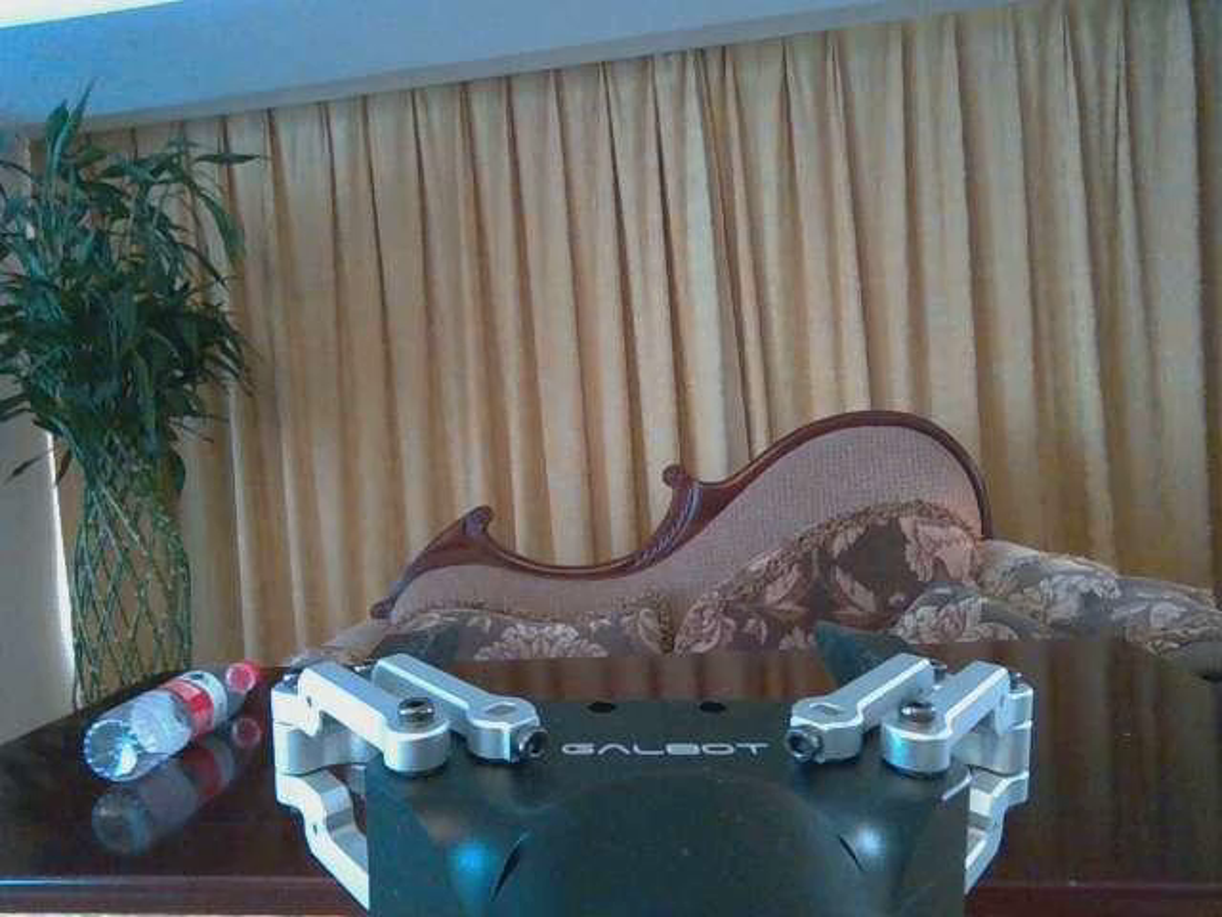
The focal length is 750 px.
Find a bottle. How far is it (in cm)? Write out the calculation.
Position in the image: (165, 719)
Opposite edges: (156, 687), (188, 744)
Apparent size = √((188 − 156)² + (744 − 687)²) = 65 px
Real size ≈ 6.2 cm
Distance = focal length × real size / apparent size = 750 × 6.2 / 65 = 71.5 cm
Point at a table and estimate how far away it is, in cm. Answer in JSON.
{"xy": [1108, 767], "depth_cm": 55.7}
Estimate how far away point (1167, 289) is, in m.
2.41
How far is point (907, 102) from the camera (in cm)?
249.4
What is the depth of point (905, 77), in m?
2.49
